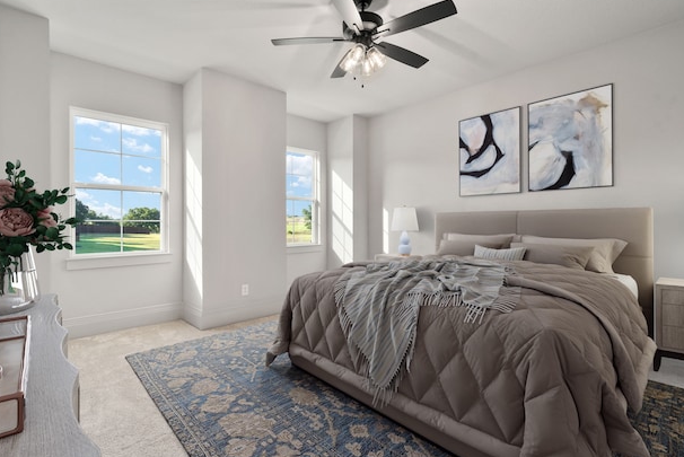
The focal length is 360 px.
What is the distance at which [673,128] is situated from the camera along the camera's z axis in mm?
2982

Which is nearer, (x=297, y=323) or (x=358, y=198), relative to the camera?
(x=297, y=323)

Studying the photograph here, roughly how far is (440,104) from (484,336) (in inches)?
144

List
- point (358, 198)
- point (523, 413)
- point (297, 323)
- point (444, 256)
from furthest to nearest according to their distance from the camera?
point (358, 198) → point (444, 256) → point (297, 323) → point (523, 413)

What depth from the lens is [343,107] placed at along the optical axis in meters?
4.95

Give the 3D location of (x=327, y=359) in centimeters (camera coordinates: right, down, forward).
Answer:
(-9, 82, 224)

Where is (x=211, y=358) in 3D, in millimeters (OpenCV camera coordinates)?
(-1036, 1030, 2821)

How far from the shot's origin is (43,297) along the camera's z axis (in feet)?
5.89

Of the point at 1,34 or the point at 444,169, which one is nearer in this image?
the point at 1,34

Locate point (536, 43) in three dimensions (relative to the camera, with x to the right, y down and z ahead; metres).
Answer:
(1.76, -1.68, 3.23)

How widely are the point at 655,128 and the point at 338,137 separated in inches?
145

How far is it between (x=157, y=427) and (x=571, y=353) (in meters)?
2.02

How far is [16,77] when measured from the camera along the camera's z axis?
267cm

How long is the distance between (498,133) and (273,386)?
11.2 feet

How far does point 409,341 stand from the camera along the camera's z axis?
1752 mm

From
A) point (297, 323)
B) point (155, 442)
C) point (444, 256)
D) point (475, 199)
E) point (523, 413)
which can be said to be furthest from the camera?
point (475, 199)

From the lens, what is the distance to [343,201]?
5.42 m

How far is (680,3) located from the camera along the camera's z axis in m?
2.71

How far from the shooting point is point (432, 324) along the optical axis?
1709 mm

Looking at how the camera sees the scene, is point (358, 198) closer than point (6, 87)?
No

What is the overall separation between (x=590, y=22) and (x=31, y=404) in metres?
4.02

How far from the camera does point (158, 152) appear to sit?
3.95 m

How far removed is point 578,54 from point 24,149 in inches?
192
